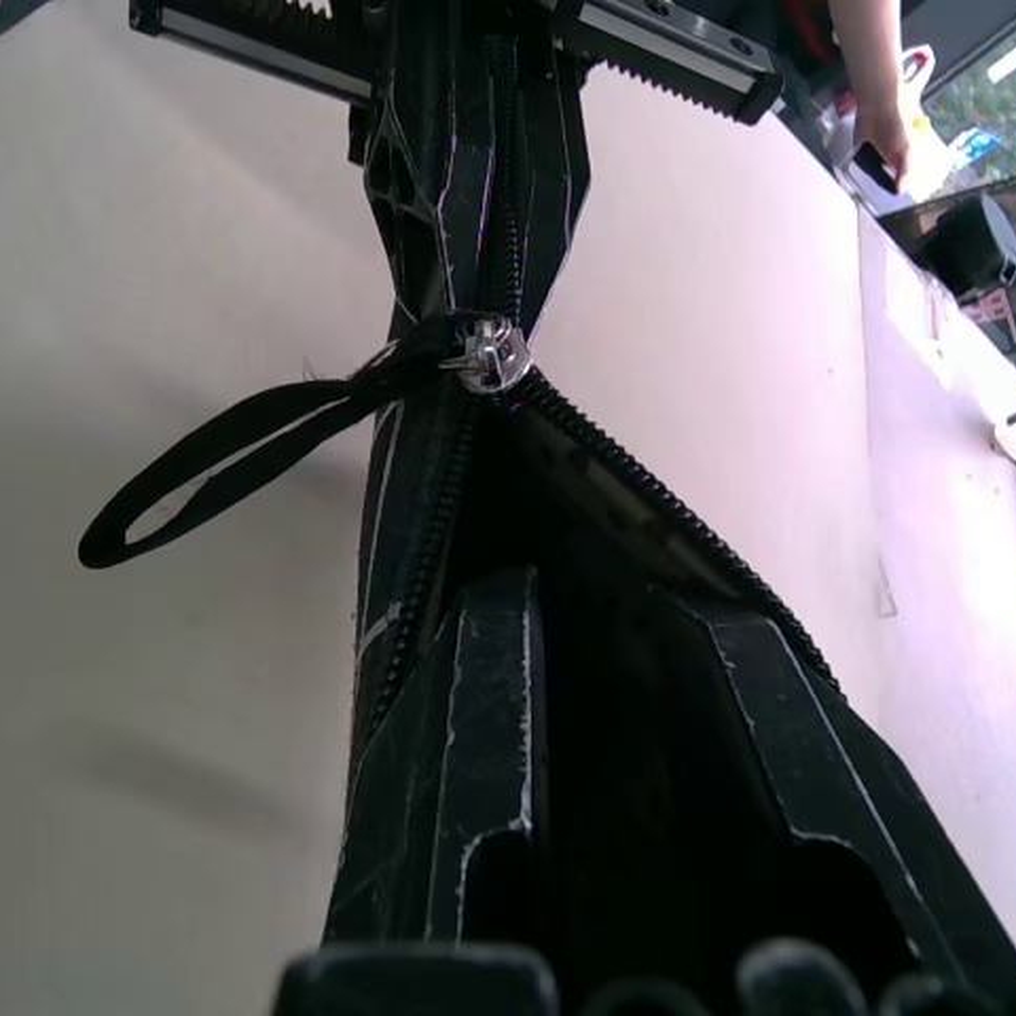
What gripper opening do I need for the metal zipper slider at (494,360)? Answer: 0.010 meters
